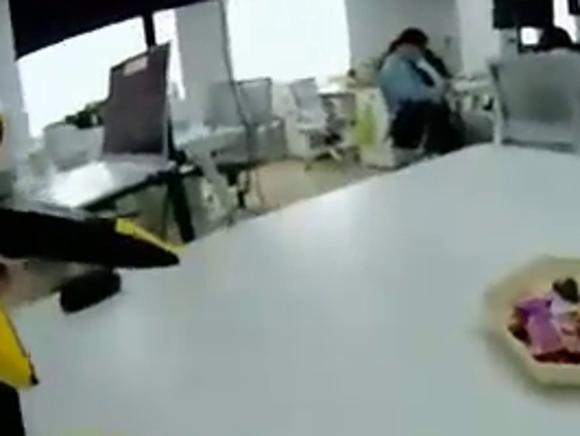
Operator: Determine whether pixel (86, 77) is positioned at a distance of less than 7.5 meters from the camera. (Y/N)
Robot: Y
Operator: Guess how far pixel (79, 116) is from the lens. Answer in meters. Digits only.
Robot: 2.657
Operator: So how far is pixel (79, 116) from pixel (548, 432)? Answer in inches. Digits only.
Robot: 116.0
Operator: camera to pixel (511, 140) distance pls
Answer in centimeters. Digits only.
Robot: 191.5
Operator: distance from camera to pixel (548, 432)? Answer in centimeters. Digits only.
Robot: 26.2
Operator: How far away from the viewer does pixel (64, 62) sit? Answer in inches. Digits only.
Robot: 153.1
